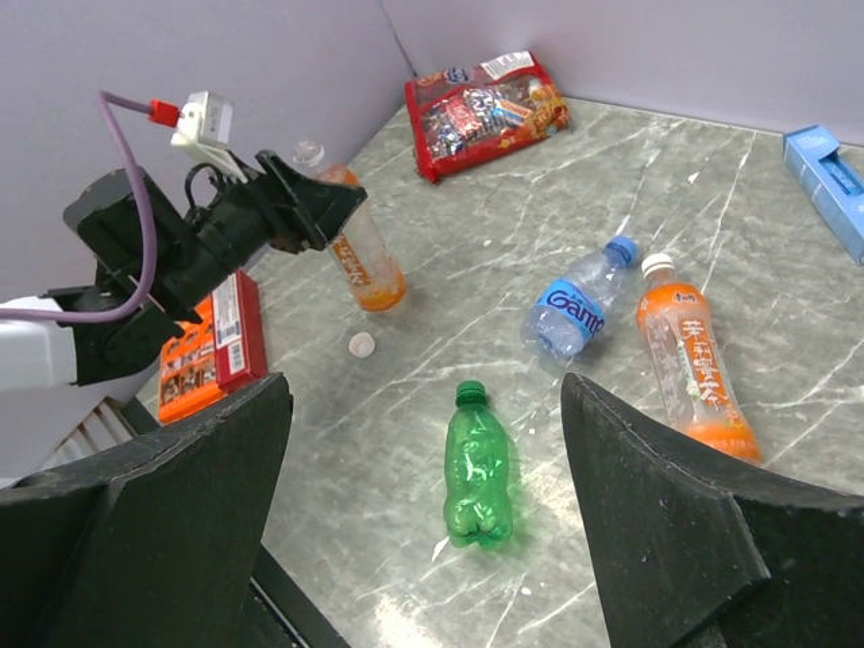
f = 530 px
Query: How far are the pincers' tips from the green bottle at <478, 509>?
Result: 0.321 m.
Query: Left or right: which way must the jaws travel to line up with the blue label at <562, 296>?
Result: Right.
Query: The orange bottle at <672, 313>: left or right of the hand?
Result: Right.
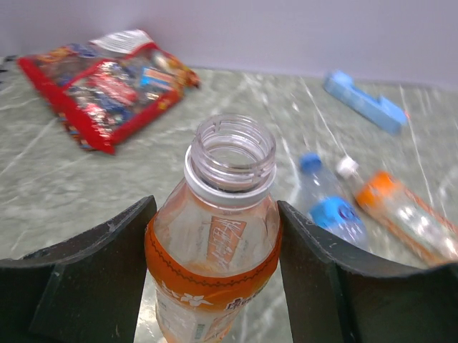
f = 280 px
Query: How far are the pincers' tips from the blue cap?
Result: 0.312 m.
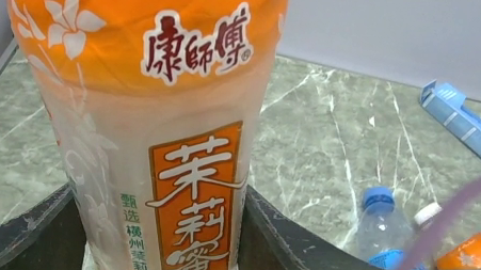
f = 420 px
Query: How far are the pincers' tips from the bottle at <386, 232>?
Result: 0.416 m.
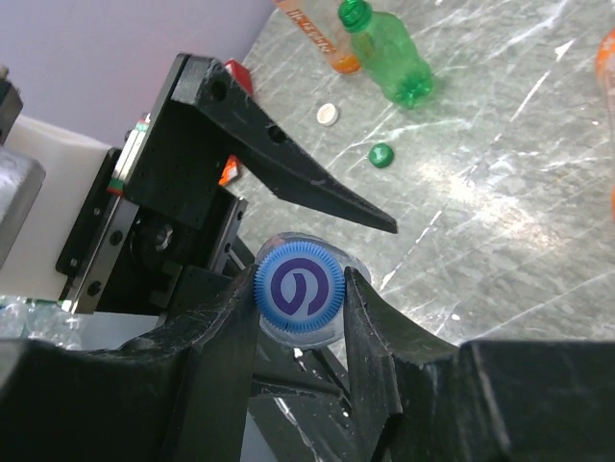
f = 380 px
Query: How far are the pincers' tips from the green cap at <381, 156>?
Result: 0.353 m.
